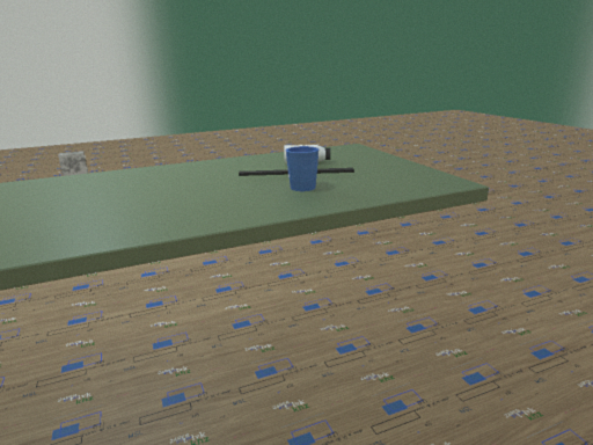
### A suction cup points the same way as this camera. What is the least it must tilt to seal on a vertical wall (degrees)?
Around 21 deg

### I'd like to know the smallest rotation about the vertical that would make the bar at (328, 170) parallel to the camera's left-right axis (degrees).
Around 2 deg

